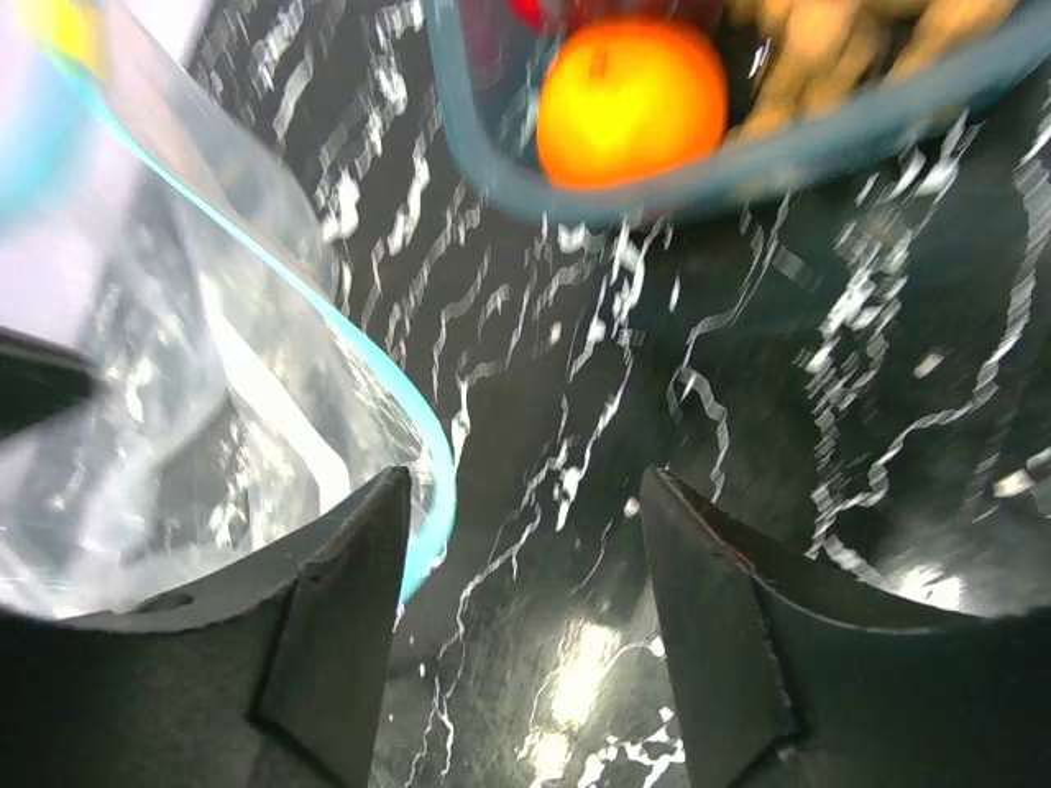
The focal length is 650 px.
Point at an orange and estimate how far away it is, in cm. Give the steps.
Position in the image: (633, 94)
Edges: (539, 103), (726, 103)
Span in pixels = 726 - 539 = 187 px
Real span ≈ 7.3 cm
Depth = focal length × real span / span in pixels = 650 × 7.3 / 187 = 25.4 cm
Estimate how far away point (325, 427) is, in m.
0.370
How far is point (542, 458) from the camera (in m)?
0.303
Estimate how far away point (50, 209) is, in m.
0.502
